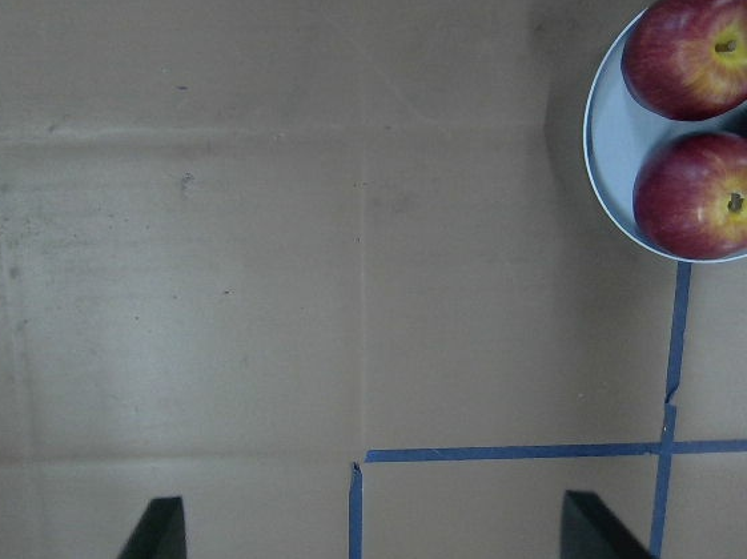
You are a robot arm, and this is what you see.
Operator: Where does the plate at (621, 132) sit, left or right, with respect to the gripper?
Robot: right
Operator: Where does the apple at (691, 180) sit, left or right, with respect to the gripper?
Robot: right
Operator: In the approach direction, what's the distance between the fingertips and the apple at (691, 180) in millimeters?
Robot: 218
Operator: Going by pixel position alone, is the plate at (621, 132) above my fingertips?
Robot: yes
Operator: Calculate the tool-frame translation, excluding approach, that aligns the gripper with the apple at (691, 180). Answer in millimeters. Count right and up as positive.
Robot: 208, 102
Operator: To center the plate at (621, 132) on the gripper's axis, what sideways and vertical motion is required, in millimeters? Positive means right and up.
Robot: 188, 138
